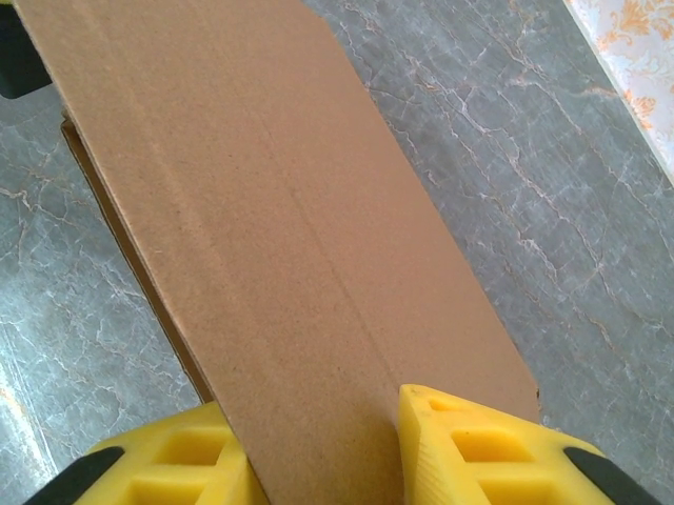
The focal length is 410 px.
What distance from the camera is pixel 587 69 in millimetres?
361

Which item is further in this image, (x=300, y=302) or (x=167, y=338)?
(x=167, y=338)

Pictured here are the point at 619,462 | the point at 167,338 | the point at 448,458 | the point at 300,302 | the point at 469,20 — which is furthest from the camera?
the point at 469,20

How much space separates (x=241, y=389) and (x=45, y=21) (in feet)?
0.226

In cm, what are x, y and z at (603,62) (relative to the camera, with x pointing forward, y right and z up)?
(36.8, 23.8, 16.9)

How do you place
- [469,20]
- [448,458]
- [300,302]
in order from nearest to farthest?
[448,458]
[300,302]
[469,20]

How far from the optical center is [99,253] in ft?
0.862

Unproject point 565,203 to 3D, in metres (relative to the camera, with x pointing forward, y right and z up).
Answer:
(0.333, 0.182, 0.037)

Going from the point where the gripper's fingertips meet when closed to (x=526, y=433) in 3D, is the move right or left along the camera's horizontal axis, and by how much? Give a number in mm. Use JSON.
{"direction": "right", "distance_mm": 30}

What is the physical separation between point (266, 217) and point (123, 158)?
1.26 inches

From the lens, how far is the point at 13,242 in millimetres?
254

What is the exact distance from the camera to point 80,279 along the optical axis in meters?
0.258

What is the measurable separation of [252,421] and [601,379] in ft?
1.096

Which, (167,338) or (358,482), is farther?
(167,338)

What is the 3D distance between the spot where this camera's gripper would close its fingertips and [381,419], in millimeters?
10

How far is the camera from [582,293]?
32.2cm

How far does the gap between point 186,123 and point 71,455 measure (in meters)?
0.250

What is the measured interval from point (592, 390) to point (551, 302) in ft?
0.238

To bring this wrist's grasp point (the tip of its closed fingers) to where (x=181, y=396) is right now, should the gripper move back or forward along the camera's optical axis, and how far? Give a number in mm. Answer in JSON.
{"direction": "forward", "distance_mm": 164}

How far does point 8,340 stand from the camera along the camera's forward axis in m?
0.245

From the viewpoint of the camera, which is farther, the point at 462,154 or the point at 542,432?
the point at 462,154

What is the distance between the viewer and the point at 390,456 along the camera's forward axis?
0.090m

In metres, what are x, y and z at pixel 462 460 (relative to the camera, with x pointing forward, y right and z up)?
(0.061, 0.018, -0.031)

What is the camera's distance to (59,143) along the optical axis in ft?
0.884

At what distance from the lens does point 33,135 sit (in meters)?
0.267

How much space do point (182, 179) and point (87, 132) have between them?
17 mm

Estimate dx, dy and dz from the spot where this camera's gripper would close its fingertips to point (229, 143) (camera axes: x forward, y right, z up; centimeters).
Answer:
(0.1, -2.6, 6.0)
